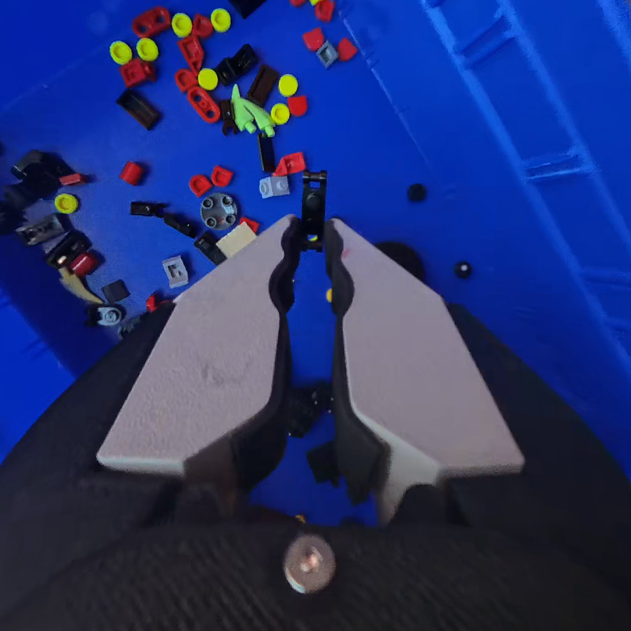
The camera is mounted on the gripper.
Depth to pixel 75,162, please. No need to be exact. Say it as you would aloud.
Seven inches
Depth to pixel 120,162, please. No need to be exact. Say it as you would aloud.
Seven inches
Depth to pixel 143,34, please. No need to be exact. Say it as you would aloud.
Six inches
